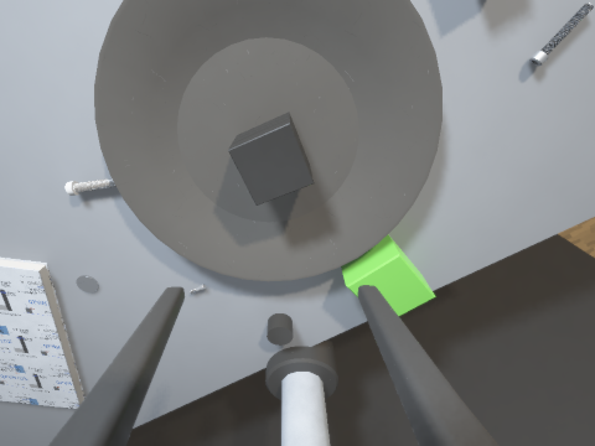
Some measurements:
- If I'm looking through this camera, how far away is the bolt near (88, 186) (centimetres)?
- About 25.0 centimetres
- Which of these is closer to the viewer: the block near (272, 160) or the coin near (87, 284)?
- The block
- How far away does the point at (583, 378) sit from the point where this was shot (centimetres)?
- About 44.5 centimetres
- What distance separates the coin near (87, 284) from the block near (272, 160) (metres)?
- About 0.259 metres
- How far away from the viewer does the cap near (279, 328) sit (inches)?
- About 12.8 inches
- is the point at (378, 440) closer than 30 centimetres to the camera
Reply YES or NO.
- NO
